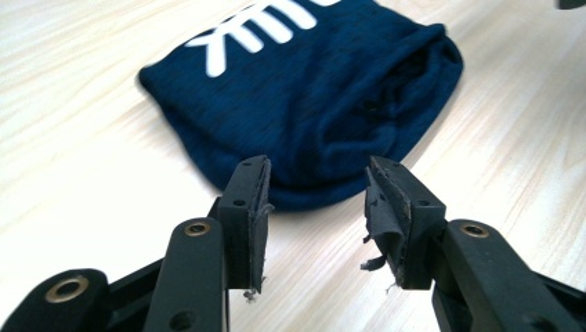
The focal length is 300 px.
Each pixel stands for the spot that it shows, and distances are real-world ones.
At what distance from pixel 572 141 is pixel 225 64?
0.264 m

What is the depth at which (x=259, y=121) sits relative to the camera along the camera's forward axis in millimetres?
184

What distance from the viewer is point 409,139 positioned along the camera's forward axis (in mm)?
202

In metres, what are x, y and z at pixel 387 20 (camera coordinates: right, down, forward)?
(0.073, -0.112, 0.230)

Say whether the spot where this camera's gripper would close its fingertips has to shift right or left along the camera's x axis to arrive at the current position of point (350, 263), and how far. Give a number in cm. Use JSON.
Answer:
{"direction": "right", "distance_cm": 2.3}

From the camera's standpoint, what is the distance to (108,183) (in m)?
0.190

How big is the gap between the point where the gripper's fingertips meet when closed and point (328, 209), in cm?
7.8

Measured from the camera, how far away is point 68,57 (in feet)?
0.831

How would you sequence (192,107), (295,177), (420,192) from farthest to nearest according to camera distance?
(192,107)
(295,177)
(420,192)

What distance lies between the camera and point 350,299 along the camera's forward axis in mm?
160

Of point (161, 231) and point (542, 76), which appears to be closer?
point (161, 231)

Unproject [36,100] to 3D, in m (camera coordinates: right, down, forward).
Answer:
(-0.194, -0.050, 0.225)

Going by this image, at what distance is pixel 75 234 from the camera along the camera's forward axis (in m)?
0.172

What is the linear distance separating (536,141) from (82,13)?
41.4 centimetres

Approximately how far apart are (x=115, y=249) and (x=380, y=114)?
0.182 metres

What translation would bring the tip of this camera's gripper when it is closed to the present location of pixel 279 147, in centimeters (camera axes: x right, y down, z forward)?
(-1.7, -1.8, 6.0)

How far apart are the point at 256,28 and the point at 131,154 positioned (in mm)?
124

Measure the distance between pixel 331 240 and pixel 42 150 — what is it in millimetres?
201

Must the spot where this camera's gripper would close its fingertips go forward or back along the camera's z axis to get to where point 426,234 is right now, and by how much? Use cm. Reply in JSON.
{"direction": "back", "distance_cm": 3.7}

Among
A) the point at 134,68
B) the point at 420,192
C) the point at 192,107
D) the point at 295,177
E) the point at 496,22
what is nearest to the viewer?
the point at 420,192

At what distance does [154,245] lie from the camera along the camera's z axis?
0.171 metres

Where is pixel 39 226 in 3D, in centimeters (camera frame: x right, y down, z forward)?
(-14.8, 3.5, 17.3)

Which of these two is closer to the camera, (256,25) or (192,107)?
(192,107)

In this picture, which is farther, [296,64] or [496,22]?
[496,22]

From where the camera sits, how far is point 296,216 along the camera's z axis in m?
0.184

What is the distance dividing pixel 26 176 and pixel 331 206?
0.195 m

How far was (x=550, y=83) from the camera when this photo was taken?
262 millimetres
